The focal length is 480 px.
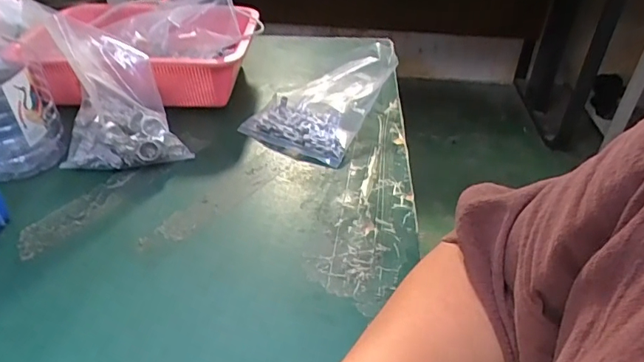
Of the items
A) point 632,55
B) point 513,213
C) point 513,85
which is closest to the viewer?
point 513,213

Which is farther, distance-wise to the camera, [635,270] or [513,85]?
[513,85]

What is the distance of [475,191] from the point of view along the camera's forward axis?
1.102 ft

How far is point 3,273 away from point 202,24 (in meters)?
0.390

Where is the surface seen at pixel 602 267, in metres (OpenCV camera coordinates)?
(0.119, 0.036, 0.203)

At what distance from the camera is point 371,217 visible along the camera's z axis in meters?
0.459

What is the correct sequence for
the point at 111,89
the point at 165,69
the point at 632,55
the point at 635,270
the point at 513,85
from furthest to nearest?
the point at 513,85, the point at 632,55, the point at 165,69, the point at 111,89, the point at 635,270

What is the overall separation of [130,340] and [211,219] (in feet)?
0.451

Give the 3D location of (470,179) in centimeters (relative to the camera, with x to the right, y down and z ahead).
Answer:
(54.1, -0.7, 174.6)

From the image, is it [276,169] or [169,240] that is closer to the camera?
[169,240]

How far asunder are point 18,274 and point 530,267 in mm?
396

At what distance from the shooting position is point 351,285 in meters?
0.394

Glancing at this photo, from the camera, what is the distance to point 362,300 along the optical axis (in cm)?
38.2

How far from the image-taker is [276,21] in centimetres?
187.5

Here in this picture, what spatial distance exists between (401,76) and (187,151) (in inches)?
72.02

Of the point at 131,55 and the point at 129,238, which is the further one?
the point at 131,55

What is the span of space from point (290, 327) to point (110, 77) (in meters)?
0.332

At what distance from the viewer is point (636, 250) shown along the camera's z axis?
19.0cm

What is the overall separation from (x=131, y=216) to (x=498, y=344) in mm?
346

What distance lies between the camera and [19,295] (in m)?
0.385

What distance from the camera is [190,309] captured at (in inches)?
14.76

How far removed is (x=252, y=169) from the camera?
51.9cm

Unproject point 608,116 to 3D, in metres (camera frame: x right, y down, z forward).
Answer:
(1.203, -0.272, 2.010)
